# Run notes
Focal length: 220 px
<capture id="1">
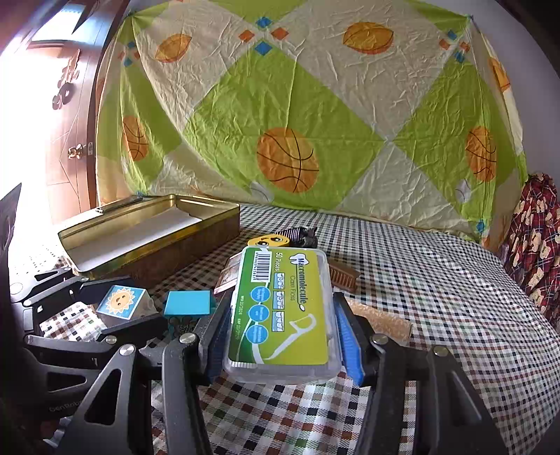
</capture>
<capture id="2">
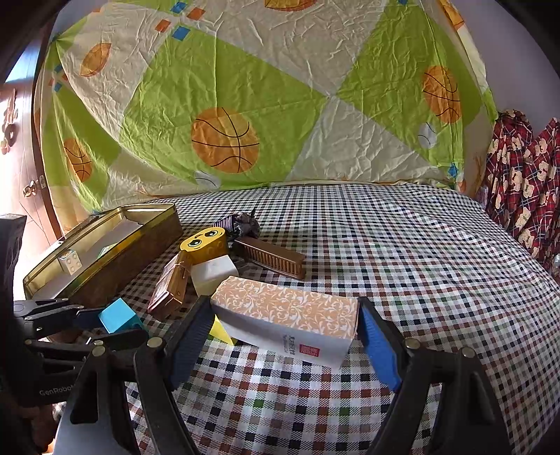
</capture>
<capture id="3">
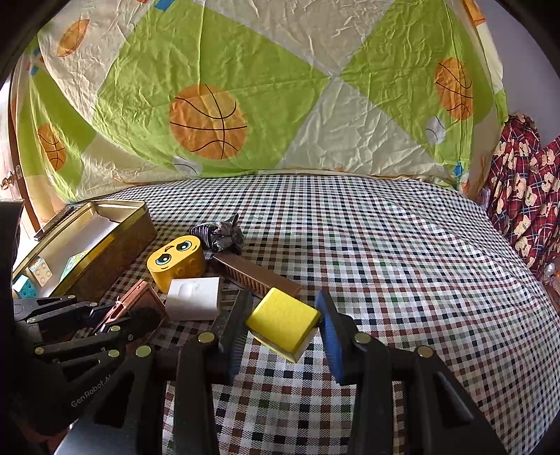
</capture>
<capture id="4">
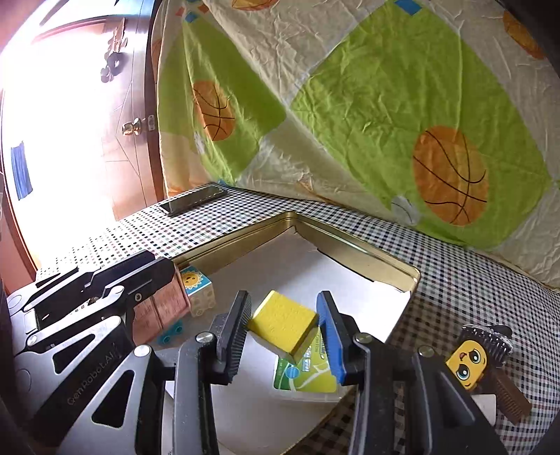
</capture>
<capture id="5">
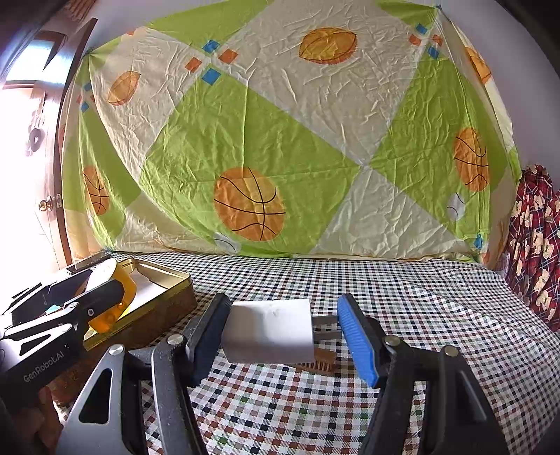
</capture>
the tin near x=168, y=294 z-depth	25.0 centimeters.
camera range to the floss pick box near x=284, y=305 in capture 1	9.9 centimeters.
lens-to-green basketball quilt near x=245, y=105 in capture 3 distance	32.8 centimeters.
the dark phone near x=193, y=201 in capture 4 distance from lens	44.4 centimeters.
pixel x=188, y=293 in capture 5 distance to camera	28.5 centimeters.
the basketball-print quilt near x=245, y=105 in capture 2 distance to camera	38.3 centimeters.
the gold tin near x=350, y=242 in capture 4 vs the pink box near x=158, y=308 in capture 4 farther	The gold tin.
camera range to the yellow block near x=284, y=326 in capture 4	9.4 centimeters.
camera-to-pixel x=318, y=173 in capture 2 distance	46.8 centimeters.
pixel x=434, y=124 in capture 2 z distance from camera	37.1 centimeters.
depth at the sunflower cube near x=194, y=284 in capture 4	19.1 centimeters.
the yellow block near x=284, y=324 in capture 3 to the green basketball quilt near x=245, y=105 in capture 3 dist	37.3 centimeters.
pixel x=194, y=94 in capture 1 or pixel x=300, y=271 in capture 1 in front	Pixel x=300, y=271 in capture 1.
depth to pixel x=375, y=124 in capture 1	41.5 centimeters.
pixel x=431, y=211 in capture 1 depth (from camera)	45.6 centimeters.
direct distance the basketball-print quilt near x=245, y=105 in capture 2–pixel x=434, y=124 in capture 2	45.0 centimeters.
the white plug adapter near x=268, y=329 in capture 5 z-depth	9.9 centimeters.
